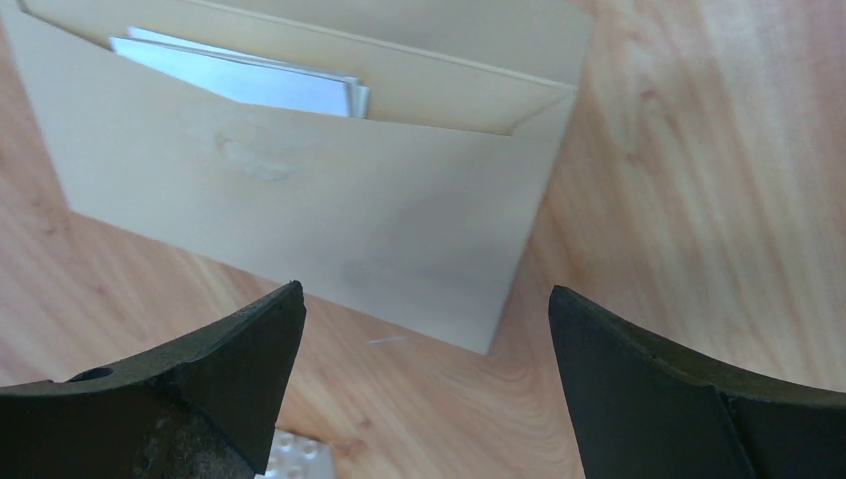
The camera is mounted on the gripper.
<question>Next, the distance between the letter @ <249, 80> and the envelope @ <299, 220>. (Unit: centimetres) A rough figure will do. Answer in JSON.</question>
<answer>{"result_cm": 6}</answer>
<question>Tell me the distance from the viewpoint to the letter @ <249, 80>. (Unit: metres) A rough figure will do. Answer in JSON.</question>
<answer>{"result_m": 0.15}</answer>
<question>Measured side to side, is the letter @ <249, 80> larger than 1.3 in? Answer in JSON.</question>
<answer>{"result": false}</answer>
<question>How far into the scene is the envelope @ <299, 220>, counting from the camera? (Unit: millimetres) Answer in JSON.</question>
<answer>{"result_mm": 176}</answer>
